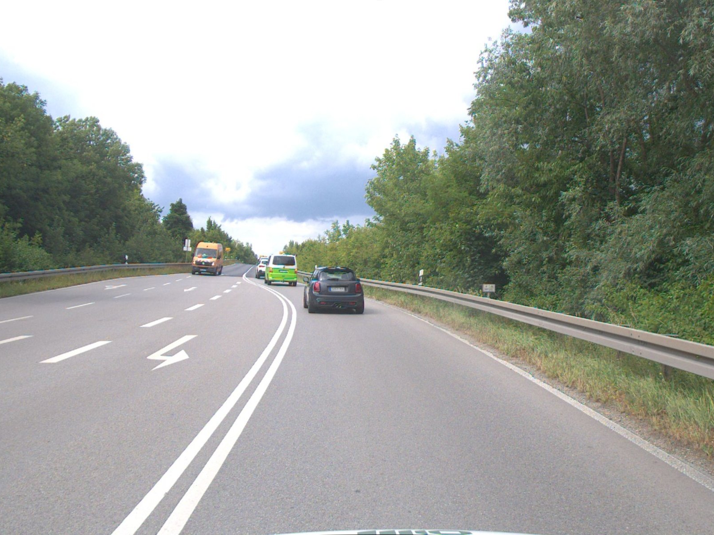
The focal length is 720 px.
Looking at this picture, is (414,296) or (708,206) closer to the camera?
(708,206)

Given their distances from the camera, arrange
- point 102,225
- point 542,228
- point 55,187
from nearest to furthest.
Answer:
1. point 542,228
2. point 55,187
3. point 102,225

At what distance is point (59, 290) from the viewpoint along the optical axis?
32550 mm

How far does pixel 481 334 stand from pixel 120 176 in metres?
54.0

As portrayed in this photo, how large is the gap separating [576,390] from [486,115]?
49.1 ft

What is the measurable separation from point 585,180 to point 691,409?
52.0ft

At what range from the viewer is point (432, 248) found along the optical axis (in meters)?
31.2

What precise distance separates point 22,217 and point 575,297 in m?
43.1

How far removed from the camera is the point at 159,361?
11.1m

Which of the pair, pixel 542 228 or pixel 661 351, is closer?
pixel 661 351

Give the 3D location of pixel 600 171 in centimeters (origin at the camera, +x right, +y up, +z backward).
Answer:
(727, 272, -2132)

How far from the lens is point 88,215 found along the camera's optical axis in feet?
185

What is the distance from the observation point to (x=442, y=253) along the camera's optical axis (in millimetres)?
31001

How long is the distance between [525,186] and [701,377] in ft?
49.9

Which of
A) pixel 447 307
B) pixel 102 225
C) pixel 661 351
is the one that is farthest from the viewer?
pixel 102 225

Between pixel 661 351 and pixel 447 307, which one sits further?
pixel 447 307

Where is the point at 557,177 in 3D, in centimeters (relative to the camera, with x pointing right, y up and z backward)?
(577, 247, -2061)

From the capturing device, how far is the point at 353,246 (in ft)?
161

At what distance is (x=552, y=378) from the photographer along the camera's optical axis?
9536 millimetres

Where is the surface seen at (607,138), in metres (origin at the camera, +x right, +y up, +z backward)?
(6.40, 3.14, -18.24)

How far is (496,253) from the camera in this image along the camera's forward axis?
91.3 feet

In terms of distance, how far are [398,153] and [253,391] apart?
95.5ft

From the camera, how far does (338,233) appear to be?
52.8m
